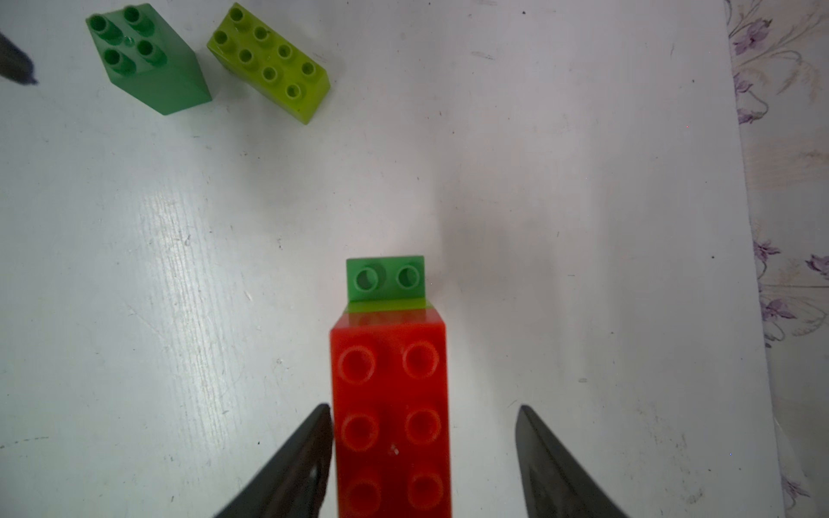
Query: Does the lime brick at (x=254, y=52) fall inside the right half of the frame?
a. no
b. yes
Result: a.
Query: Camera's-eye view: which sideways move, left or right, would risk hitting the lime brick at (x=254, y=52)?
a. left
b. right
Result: a.
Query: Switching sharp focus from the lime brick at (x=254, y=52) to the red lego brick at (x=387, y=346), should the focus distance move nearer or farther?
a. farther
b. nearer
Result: b.
